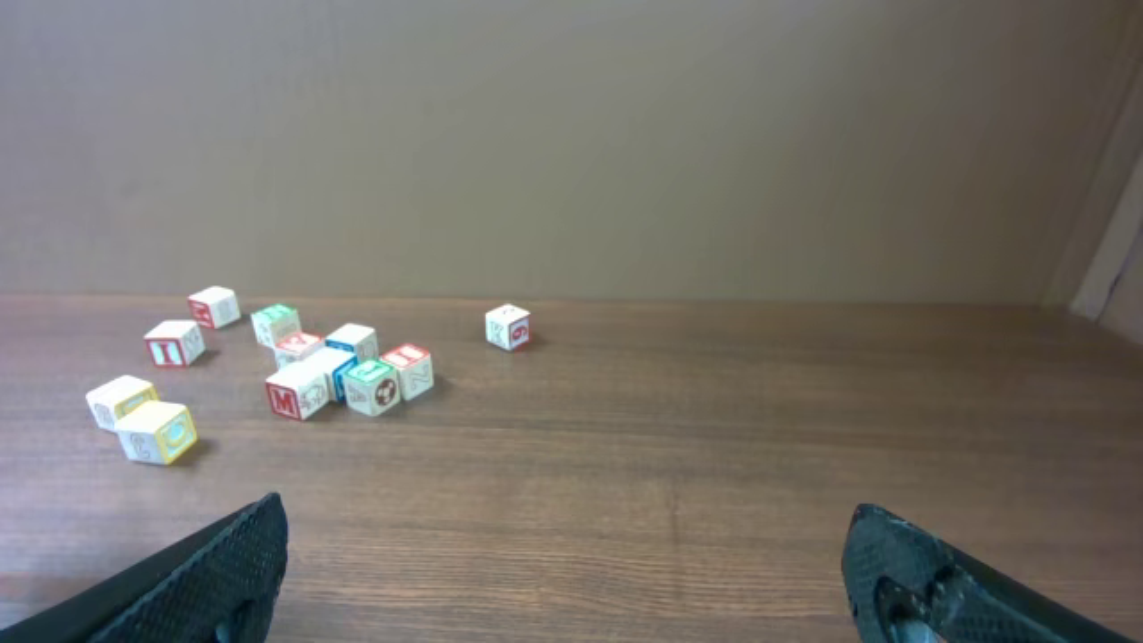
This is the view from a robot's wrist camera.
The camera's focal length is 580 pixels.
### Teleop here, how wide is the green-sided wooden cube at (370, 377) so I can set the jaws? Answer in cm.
3.9

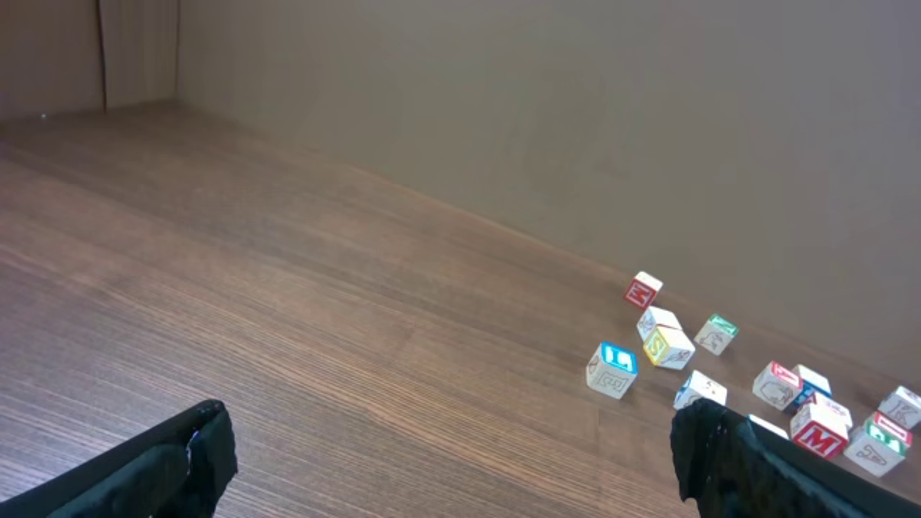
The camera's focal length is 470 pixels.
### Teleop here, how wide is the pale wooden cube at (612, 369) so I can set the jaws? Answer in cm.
3.6

